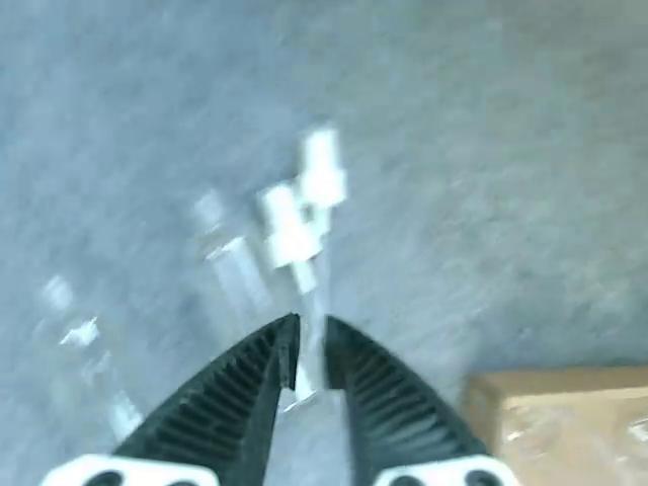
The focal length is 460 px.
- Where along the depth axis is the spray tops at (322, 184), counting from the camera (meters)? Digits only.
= 0.242
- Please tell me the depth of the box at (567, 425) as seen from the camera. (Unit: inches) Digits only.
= 10.5
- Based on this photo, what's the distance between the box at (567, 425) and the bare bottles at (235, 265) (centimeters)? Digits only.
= 21.2
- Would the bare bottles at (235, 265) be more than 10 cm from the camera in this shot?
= yes
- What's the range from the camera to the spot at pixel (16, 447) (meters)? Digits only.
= 0.239
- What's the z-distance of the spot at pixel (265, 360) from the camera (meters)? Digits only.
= 0.109
